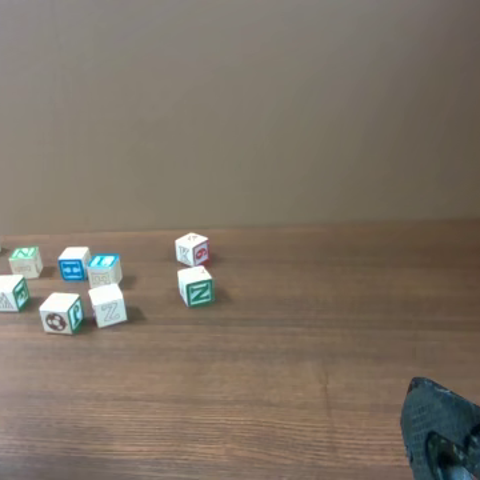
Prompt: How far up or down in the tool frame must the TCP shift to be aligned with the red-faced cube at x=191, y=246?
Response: 6.0 inches down.

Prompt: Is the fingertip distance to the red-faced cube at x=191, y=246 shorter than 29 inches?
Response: Yes.

